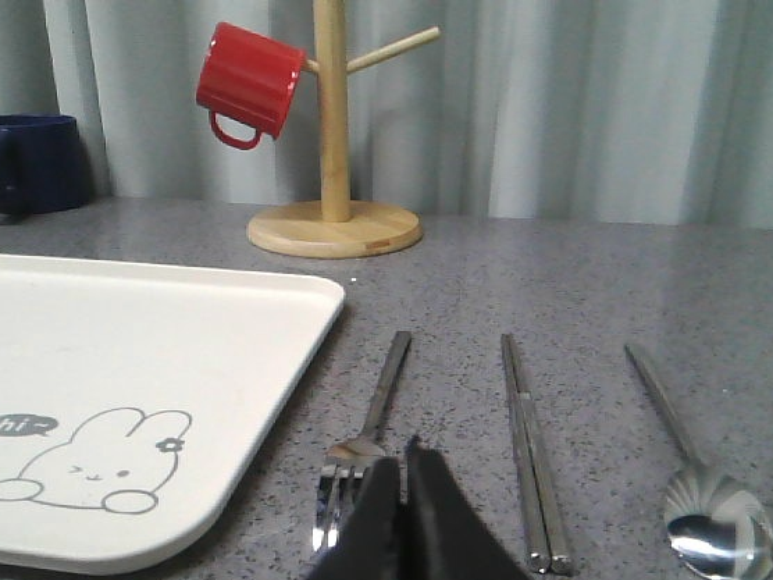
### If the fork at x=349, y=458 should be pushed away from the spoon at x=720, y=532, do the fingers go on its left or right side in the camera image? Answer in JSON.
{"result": "right"}

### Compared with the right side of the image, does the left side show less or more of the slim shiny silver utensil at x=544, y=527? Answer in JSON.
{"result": "less"}

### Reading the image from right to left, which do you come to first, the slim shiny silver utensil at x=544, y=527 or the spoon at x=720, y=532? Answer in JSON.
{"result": "the spoon"}

